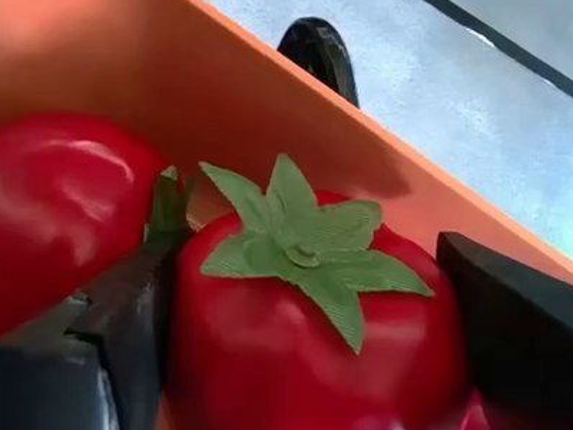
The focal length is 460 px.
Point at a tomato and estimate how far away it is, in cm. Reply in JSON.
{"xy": [272, 377], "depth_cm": 7.7}
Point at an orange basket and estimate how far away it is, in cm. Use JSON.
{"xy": [56, 30], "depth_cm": 10.8}
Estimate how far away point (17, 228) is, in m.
0.09
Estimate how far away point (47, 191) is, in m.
0.09
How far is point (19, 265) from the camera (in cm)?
9.1
